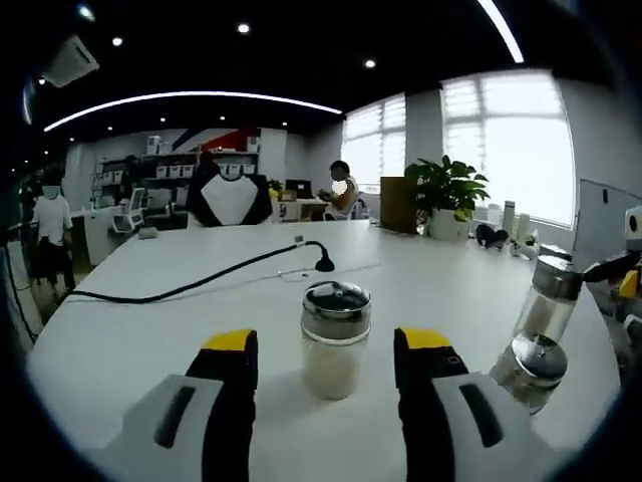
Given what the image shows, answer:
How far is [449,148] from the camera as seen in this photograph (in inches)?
83.26

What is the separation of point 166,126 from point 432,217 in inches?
211.26

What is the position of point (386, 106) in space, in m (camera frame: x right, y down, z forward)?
(0.982, -2.204, 2.933)

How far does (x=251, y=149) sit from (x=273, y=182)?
1.971 m

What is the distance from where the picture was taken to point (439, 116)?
6.915ft

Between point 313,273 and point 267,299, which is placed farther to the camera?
point 313,273

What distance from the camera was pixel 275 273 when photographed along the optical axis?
37.5 cm

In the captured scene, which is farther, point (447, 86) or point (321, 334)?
point (447, 86)

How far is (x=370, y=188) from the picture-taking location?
344.4 centimetres

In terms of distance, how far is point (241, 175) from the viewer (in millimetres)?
1053

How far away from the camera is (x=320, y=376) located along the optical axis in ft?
0.403

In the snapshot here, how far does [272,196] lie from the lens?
8.748 ft

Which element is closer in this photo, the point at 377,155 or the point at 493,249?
the point at 493,249

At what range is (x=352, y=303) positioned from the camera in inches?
4.67

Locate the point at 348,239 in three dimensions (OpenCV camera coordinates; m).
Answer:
(0.068, 0.001, 0.696)

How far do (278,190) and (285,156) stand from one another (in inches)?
94.19

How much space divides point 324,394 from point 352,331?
65 mm
